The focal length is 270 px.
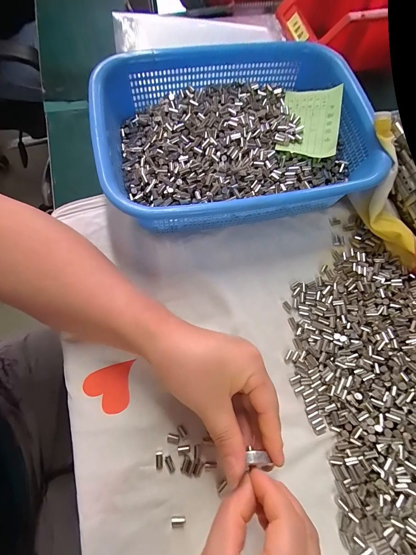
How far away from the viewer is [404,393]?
241 millimetres

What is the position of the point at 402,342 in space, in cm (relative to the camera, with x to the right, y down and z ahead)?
(18.8, 6.3, 26.0)

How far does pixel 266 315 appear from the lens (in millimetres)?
280

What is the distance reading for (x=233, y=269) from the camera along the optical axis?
289 millimetres

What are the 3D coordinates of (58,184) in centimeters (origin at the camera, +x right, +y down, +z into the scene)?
(-23.0, -14.4, 41.3)

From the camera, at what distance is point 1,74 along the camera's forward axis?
65.8 centimetres

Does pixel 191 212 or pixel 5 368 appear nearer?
pixel 191 212

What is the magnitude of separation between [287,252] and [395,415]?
0.180 metres

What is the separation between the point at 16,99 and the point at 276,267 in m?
0.902

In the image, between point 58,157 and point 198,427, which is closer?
point 198,427

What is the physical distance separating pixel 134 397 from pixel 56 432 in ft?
0.706

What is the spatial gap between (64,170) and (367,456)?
0.497m

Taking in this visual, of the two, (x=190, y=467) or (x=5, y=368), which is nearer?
(x=190, y=467)

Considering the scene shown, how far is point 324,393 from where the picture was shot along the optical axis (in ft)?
0.842

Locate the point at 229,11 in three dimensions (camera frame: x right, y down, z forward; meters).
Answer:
(0.035, -0.428, 0.432)

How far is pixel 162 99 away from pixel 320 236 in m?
0.254

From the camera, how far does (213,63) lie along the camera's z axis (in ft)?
1.034

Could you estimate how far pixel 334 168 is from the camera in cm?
30.8

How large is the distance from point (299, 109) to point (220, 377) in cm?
31.7

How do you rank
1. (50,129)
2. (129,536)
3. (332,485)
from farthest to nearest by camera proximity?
(50,129), (332,485), (129,536)

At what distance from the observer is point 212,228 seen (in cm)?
29.9

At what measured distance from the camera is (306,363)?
26.4cm

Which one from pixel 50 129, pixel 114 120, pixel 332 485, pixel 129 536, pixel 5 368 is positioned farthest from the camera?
pixel 5 368
